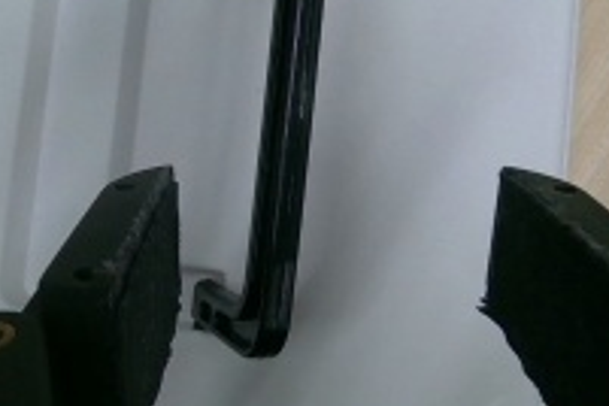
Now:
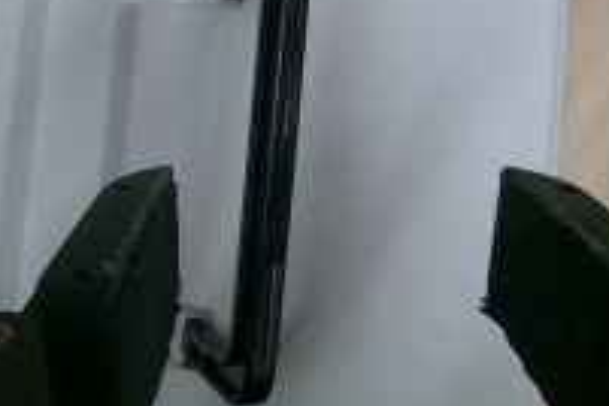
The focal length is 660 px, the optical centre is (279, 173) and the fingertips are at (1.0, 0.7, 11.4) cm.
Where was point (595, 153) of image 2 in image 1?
[607, 124]
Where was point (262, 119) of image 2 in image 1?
[277, 93]
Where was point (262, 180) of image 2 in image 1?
[276, 158]
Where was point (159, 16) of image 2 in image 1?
out of view
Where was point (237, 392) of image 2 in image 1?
[250, 346]
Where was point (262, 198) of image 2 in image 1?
[275, 178]
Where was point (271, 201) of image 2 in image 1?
[284, 183]
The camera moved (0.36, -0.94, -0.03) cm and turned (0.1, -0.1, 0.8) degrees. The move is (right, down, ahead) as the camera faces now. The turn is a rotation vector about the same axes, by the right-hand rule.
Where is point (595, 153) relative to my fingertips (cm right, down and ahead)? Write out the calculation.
In image 1: (607, 124)
Lens distortion: small
With the camera's turn undone = (607, 124) rotated by (-0.1, 0.1, -0.8) degrees = (608, 121)
Parallax in y = 121 - 153 = -32 px
Pixels from centre = 121 - 173 = -52 px
Depth = (focal length * move down - pixels from centre * move ahead) / parallax = (660 * (-0.94) - (-52) * (-0.03)) / (-32) = (-620.4 - 1.56) / (-32) = -621.96 / (-32) = 19.4 cm
Right of the camera = (x - centre x) * depth / focal length = (595 - 279) * 19.4 / 660 = 9.3 cm
Down from the camera = (y - centre y) * depth / focal length = (153 - 173) * 19.4 / 660 = -0.6 cm
From the fingertips = (right, down, depth) - fingertips = (9.3, -0.6, 19.4) - (1.0, 0.7, 11.4) = (8.3, -1.3, 8.0) cm
Would the fingertips close on that exact spot? no
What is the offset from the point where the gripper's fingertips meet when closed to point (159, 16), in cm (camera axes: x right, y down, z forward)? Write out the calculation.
In image 1: out of view, so can't triangulate
Depth ≈ 17.8 cm
Right of the camera = (x - centre x) * depth / focal length = (159 - 279) * 17.8 / 660 = -3.2 cm
Down from the camera = (y - centre y) * depth / focal length = (16 - 173) * 17.8 / 660 = -4.2 cm
From the fingertips = (right, down, depth) - fingertips = (-3.2, -4.2, 17.8) - (1.0, 0.7, 11.4) = (-4.2, -4.9, 6.4) cm
Would the fingertips close on that exact spot? no
